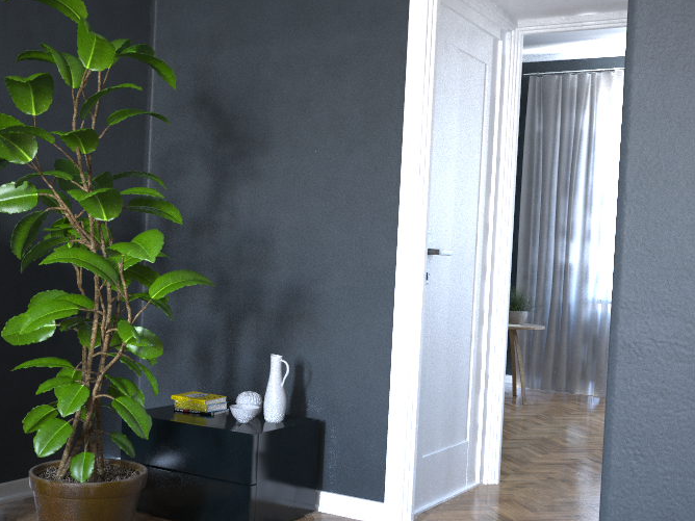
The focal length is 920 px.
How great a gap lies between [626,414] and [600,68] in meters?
6.53

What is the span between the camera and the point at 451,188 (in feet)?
13.2

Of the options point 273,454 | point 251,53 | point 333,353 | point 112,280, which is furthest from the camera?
point 251,53

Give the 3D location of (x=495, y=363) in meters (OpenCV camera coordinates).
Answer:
(0.72, 0.50, 4.43)

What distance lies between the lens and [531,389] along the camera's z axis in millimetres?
8097

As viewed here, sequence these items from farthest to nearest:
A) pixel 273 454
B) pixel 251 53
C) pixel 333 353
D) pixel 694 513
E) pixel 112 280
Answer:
pixel 251 53 > pixel 333 353 > pixel 273 454 > pixel 112 280 > pixel 694 513

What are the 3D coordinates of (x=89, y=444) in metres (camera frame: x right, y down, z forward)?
(-0.84, 0.60, 3.02)

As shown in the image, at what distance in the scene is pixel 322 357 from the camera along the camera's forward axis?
3854 millimetres

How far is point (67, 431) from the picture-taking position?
287cm

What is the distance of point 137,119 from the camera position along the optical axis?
4.31 metres

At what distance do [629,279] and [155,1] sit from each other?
302cm

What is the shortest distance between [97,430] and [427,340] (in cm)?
143

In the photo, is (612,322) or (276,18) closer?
(612,322)

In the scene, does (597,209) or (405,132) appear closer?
(405,132)

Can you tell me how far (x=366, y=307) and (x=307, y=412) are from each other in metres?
0.53

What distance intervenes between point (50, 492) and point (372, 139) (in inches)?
71.6

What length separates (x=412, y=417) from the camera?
3620 mm

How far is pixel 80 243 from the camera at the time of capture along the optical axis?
3.28 m

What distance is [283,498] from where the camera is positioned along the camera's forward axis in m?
3.56

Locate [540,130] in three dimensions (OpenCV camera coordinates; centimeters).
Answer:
(171, -115, 817)

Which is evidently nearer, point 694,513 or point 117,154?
point 694,513

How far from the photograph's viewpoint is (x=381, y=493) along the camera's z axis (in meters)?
3.69

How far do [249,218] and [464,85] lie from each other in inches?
44.0
